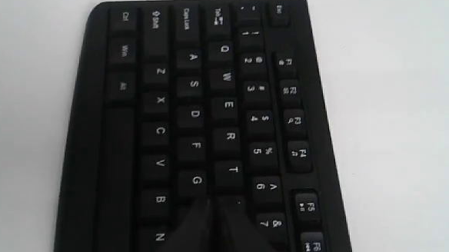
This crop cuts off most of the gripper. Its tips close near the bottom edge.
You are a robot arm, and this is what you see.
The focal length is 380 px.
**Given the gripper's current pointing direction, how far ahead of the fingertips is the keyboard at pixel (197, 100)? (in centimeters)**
10.5

